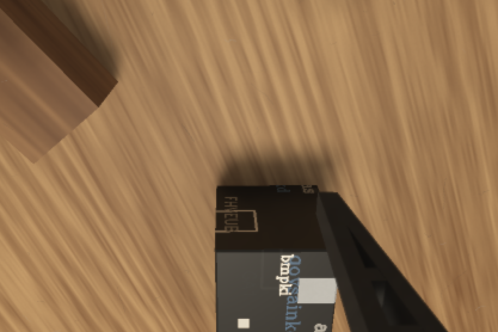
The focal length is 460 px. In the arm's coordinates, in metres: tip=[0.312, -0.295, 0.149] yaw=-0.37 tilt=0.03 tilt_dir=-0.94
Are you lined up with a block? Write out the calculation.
Block: pixel (10, 60)
Spot straight below the gripper: (171, 87)
Gap right in the picture ≈ -0.048 m
Gap up in the picture ≈ 0.019 m
Picture right, in the arm's axes = (cos(yaw), sin(yaw)) = (cos(-0.37), sin(-0.37)) = (0.932, -0.362)
Picture up, in the arm's axes = (-sin(yaw), cos(yaw)) = (0.362, 0.932)
Move = gap right × picture right + gap up × picture up = -0.048 × (0.932, -0.362) + 0.019 × (0.362, 0.932) = (-0.038, 0.035) m
Target = tip + move = (0.312, -0.295) + (-0.038, 0.035) = (0.274, -0.260) m
Distance to move = √((-0.038)² + 0.035²) = 0.052 m
Lined up (within 0.02 m)? 0.052 ≥ 0.02, so no
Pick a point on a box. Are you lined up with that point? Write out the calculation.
Box: pixel (271, 288)
Spot straight below the gripper: (171, 87)
Gap right in the picture ≈ 0.038 m
Gap up in the picture ≈ -0.062 m
Picture right, in the arm's axes = (cos(yaw), sin(yaw)) = (cos(-0.37), sin(-0.37)) = (0.932, -0.362)
Picture up, in the arm's axes = (-sin(yaw), cos(yaw)) = (0.362, 0.932)
Move = gap right × picture right + gap up × picture up = 0.038 × (0.932, -0.362) + (-0.062) × (0.362, 0.932) = (0.013, -0.072) m
Target = tip + move = (0.312, -0.295) + (0.013, -0.072) = (0.325, -0.367) m
Distance to move = √(0.013² + (-0.072)²) = 0.073 m
Lined up (within 0.02 m)? 0.073 ≥ 0.02, so no
